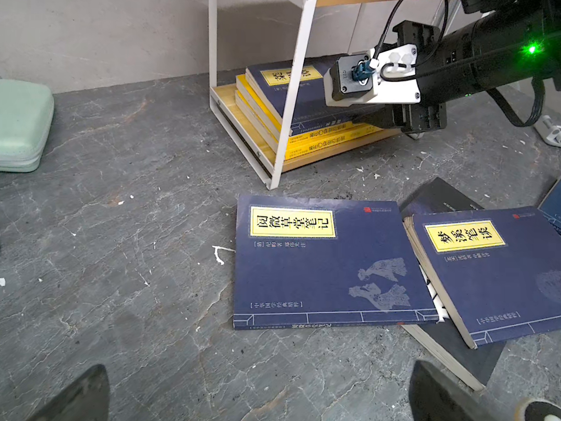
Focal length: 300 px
Width across the navy book @ (325, 267), please. Give it in centimetres. Number only.
Answer: 13.4
What's the camera depth reading for the navy book @ (325, 267)? Give it in centimetres. Number only.
Answer: 31.2
How far does the camera sit from the pale green case? Give it in centimetres. Number only.
Answer: 35.4
What length does the navy book @ (325, 267) have? Give it in centimetres. Number only.
Answer: 18.9
